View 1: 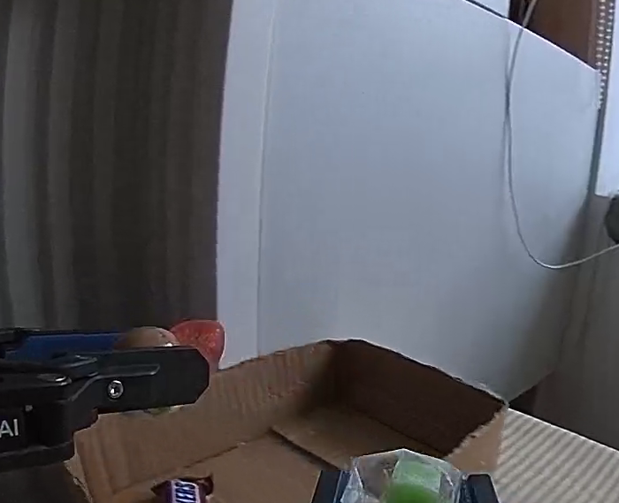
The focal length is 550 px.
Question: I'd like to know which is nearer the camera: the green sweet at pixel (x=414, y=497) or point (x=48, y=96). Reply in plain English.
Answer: Weighing the green sweet at pixel (x=414, y=497) against point (x=48, y=96) for camera distance, the nearer is the green sweet at pixel (x=414, y=497).

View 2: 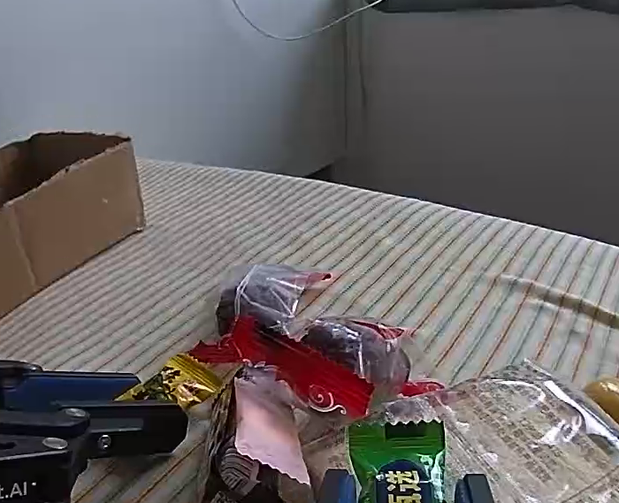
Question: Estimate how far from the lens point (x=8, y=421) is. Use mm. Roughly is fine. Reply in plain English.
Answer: Judging by eye, point (x=8, y=421) is 124 mm from the camera.

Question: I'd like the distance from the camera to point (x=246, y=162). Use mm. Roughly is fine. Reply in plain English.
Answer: The camera is separated from point (x=246, y=162) by 698 mm.

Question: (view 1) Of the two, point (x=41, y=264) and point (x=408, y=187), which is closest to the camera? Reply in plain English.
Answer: Depth-wise, of point (x=41, y=264) and point (x=408, y=187), the nearer is point (x=41, y=264).

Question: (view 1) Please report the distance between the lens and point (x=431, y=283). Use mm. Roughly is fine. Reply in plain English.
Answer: The distance from the camera to point (x=431, y=283) comes out to 538 mm.

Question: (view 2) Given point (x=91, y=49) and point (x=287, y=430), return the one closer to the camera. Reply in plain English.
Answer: From the camera's viewpoint, the closer of point (x=91, y=49) and point (x=287, y=430) is point (x=287, y=430).

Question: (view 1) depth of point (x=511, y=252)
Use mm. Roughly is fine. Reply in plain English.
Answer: Point (x=511, y=252) lies at roughly 633 mm from the camera.

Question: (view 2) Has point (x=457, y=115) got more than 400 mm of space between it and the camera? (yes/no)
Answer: yes

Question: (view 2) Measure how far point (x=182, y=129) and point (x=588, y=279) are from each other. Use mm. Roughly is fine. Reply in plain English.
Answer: distance from point (x=182, y=129) to point (x=588, y=279) is roughly 467 mm

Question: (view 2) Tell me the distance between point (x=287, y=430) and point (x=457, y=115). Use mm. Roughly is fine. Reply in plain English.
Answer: The 3D distance between point (x=287, y=430) and point (x=457, y=115) comes to 674 mm.

